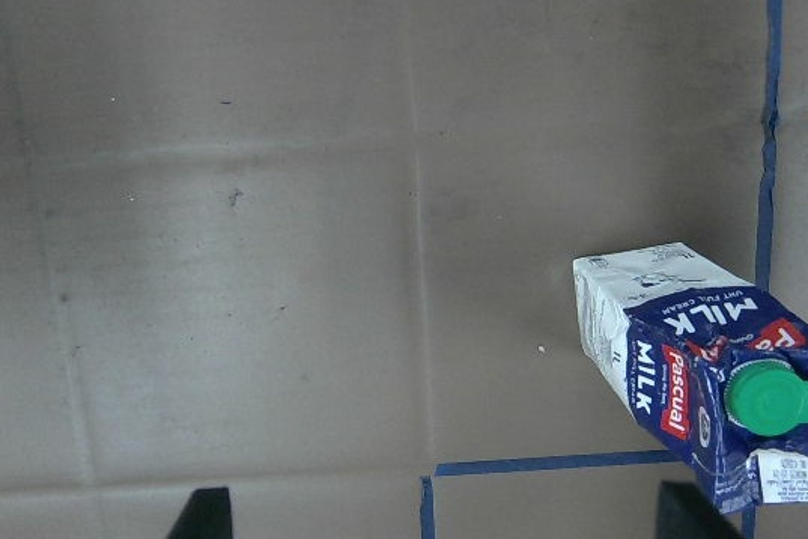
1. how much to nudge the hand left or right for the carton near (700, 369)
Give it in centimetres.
12 centimetres to the right, approximately.
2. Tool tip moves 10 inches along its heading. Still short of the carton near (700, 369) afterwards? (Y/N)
N
